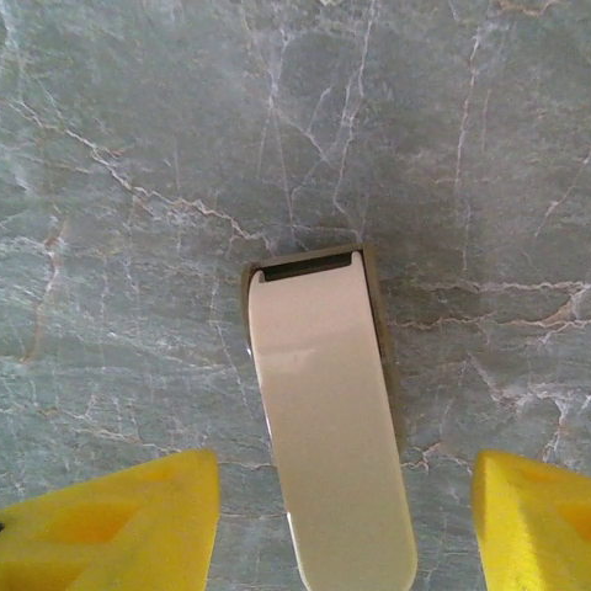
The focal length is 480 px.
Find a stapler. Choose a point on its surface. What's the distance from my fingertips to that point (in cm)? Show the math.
Where the fingertips would meet: at (346, 472), depth ≈ 9.3 cm
Stapler: at (313, 313), depth ≈ 8.6 cm
Forward = object depth - fingertip depth = 8.6 - 9.3 = -0.7 cm
Right of the fingertips ≈ -0.6 cm
Down from the fingertips ≈ -3.1 cm
Total distance = sqrt(forward^2 + right^2 + down^2) = sqrt((-0.7)^2 + (-0.6)^2 + (-3.1)^2) = 3.2 cm
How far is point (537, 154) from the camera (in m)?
0.103
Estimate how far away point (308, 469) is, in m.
0.085
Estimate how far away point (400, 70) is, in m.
0.096
